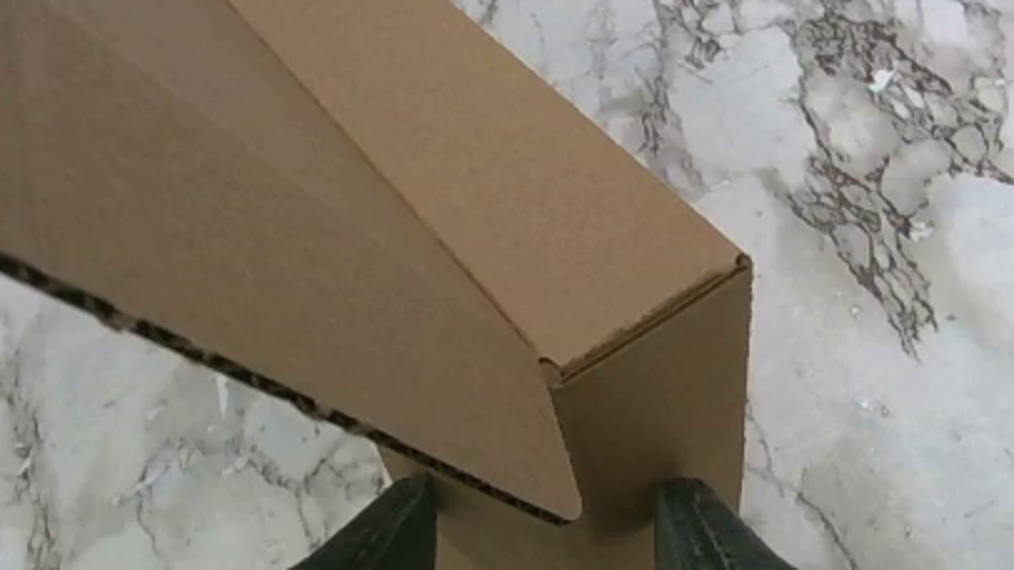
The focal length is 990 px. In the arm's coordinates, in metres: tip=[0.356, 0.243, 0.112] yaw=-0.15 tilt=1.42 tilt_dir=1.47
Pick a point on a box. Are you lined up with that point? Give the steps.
Box: pixel (503, 318)
Going straight down, the gripper lands at: (544, 492)
Gap right in the image ≈ 0.006 m, after correcting for the viewing angle (in raw pixels, the point is left of the landing spot)
Gap up in the image ≈ 0.009 m
Image right, in the arm's axes = (cos(yaw), sin(yaw)) = (cos(-0.15), sin(-0.15)) = (0.989, -0.149)
Image up, in the arm's axes = (-sin(yaw), cos(yaw)) = (0.149, 0.989)
Move = gap right · image right + gap up · image up = 0.006 · (0.989, -0.149) + 0.009 · (0.149, 0.989) = (0.007, 0.008) m
New position = tip + move = (0.356, 0.243) + (0.007, 0.008) = (0.363, 0.251) m
Length of the move = √(0.007² + 0.008²) = 0.011 m
Lined up (within 0.02 m)? 0.011 < 0.02, so yes
